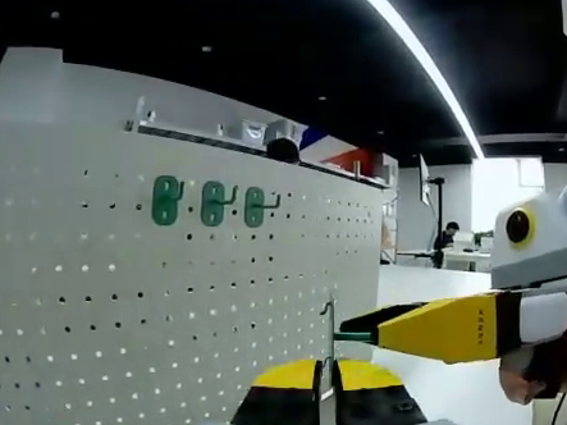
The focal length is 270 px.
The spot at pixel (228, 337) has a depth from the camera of 11 inches.
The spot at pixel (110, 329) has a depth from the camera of 7 inches.
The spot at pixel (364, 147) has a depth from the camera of 184 inches.
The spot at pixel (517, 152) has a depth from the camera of 153 inches.
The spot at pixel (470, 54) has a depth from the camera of 82 inches.
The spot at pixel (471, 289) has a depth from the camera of 42 inches.
